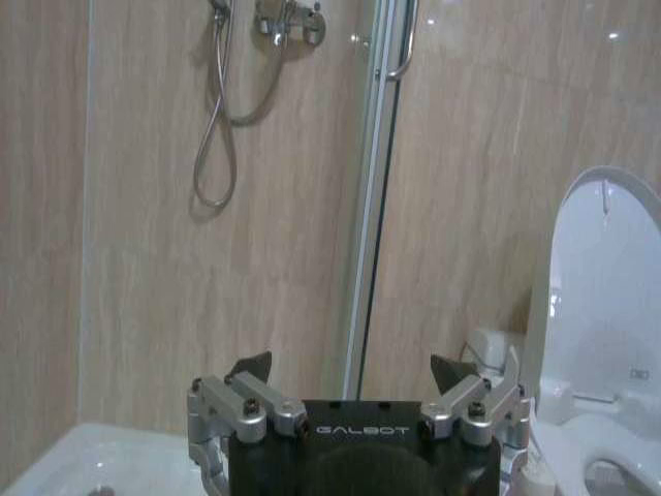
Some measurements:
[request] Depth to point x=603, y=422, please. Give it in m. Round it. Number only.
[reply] 0.83
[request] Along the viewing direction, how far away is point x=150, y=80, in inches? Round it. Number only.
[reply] 39
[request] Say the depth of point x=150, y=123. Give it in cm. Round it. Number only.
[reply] 99
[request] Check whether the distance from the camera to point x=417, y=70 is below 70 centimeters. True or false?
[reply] false
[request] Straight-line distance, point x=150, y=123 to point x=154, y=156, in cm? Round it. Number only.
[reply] 7
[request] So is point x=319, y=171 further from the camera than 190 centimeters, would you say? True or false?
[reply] false
